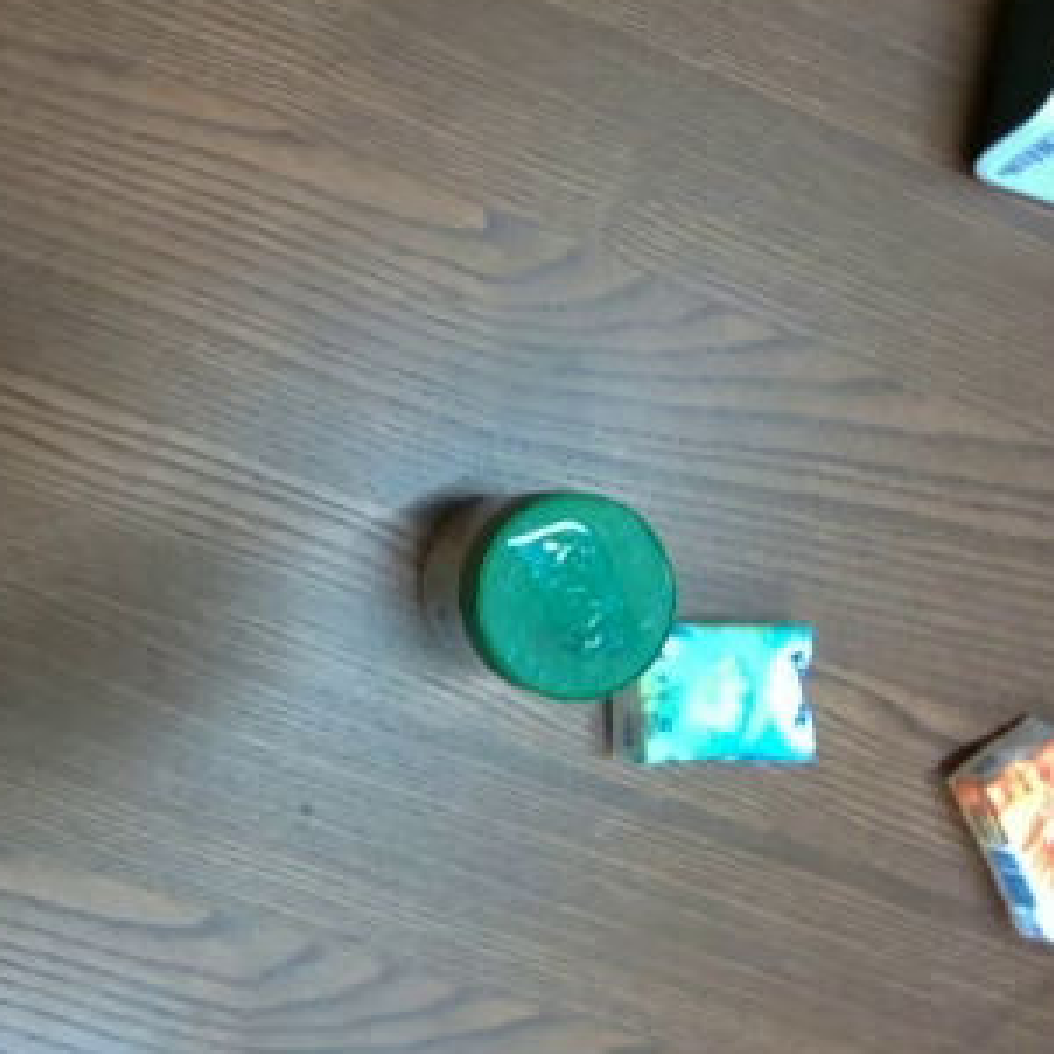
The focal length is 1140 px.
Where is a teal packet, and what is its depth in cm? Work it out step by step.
Pixel: (716, 705)
Endpoints: (712, 625), (712, 758)
Span in pixels = 758 - 625 = 133 px
Real span: about 4.8 cm
Depth = focal length * real span / span in pixels = 1140 * 4.8 / 133 = 41.1 cm
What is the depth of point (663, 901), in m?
0.443
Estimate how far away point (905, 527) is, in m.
0.464
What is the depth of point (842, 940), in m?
0.454
